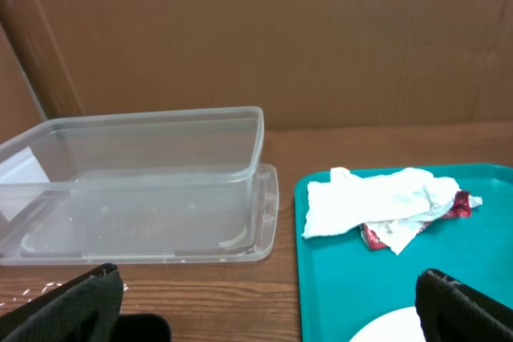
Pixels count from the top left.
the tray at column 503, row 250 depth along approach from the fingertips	16.8 cm
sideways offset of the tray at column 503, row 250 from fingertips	23.0 cm right
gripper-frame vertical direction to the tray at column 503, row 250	down
